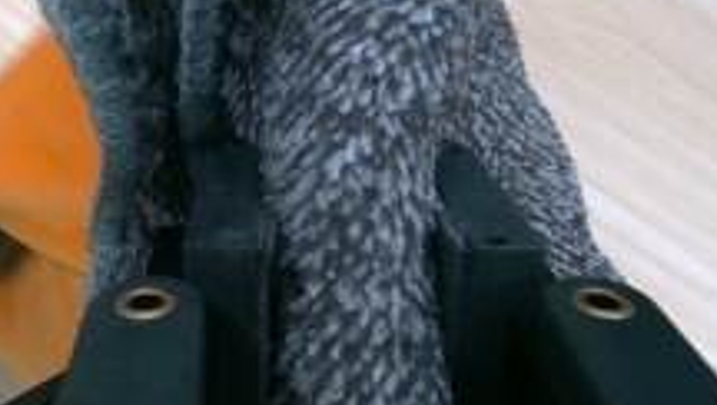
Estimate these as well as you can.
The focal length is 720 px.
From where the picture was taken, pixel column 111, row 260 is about 91 mm away.
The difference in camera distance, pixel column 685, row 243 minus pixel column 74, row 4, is 182 mm.
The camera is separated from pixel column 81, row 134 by 107 mm.
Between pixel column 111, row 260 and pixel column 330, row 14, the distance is 42 mm.
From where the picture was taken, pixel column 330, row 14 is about 79 mm away.
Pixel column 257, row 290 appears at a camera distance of 72 mm.
